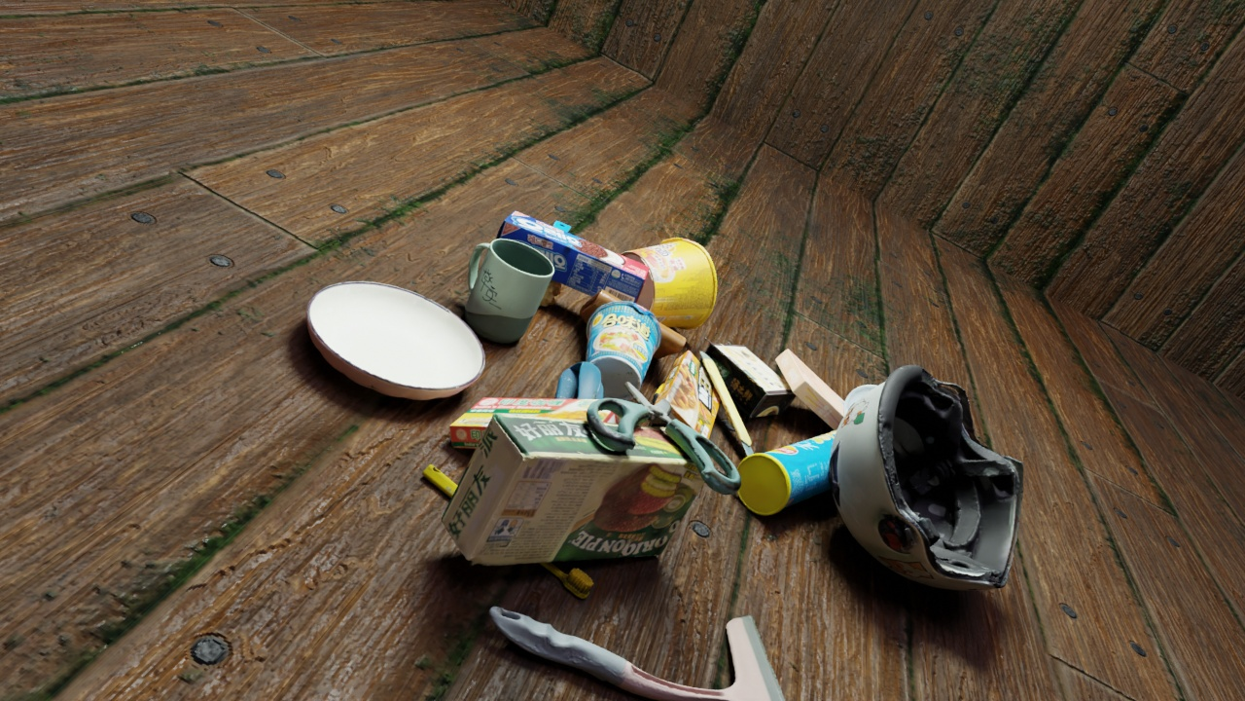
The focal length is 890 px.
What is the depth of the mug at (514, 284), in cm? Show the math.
Edge pixels: (507, 239), (507, 344)
True size ≈ 13.0 cm
Apparent size = 344 − 239 = 105 px
Distance = focal length × true size ÷ apparent size = 890 × 13.0 ÷ 105 = 110.2 cm
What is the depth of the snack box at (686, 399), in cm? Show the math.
Edge pixels: (655, 389), (713, 427)
True size ≈ 8.7 cm
Apparent size = √((713 − 655)² + (427 − 389)²) = 69 px
Distance = focal length × true size ÷ apparent size = 890 × 8.7 ÷ 69 = 112.2 cm
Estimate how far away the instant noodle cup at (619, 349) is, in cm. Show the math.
Edge pixels: (624, 300), (624, 399)
True size ≈ 12.3 cm
Apparent size = 399 − 300 = 99 px
Distance = focal length × true size ÷ apparent size = 890 × 12.3 ÷ 99 = 110.6 cm
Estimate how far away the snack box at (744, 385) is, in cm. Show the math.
Edge pixels: (733, 345), (774, 415)
True size ≈ 11.3 cm
Apparent size = √((774 − 733)² + (415 − 345)²) = 81 px
Distance = focal length × true size ÷ apparent size = 890 × 11.3 ÷ 81 = 124.2 cm
